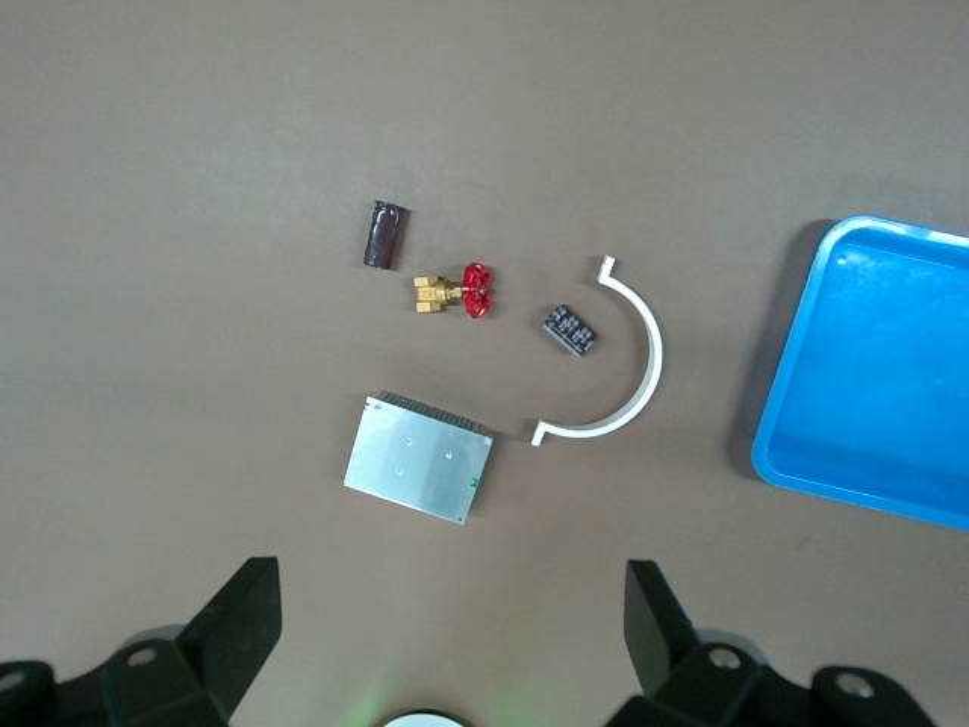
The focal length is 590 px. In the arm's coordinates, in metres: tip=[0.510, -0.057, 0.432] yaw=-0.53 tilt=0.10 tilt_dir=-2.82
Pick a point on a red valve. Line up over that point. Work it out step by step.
Red valve: pixel (476, 287)
Spot straight below the gripper: (508, 360)
Gap right in the picture ~ -0.026 m
Gap up in the picture ~ 0.075 m
Picture right, in the arm's axes = (cos(yaw), sin(yaw)) = (cos(-0.53), sin(-0.53)) = (0.863, -0.506)
Picture up, in the arm's axes = (-sin(yaw), cos(yaw)) = (0.506, 0.863)
Move = gap right * picture right + gap up * picture up = -0.026 * (0.863, -0.506) + 0.075 * (0.506, 0.863) = (0.016, 0.078) m
New position = tip + move = (0.510, -0.057) + (0.016, 0.078) = (0.526, 0.021) m
Distance to move = sqrt(0.016**2 + 0.078**2) = 0.080 m
Lined up before the move (within 0.02 m)? 0.080 >= 0.02, so no
